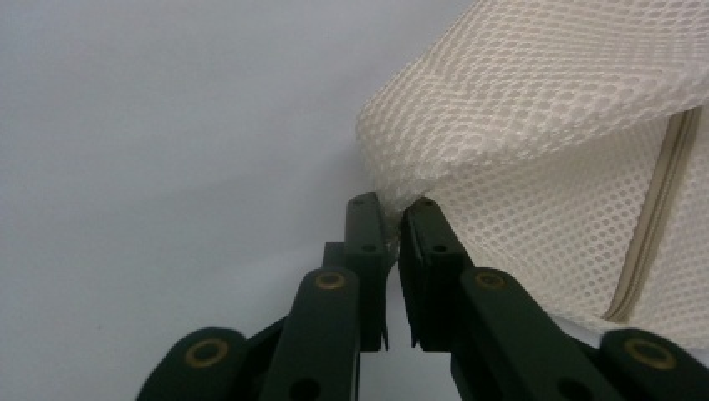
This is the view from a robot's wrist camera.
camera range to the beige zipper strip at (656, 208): 17.2 cm.
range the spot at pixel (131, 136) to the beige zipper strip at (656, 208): 23.1 cm.
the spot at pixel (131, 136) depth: 13.1 cm.
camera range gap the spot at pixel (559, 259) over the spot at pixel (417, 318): 8.4 cm.
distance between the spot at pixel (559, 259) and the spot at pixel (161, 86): 18.4 cm.
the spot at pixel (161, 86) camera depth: 14.0 cm.
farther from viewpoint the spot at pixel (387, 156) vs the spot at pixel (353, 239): The spot at pixel (387, 156).
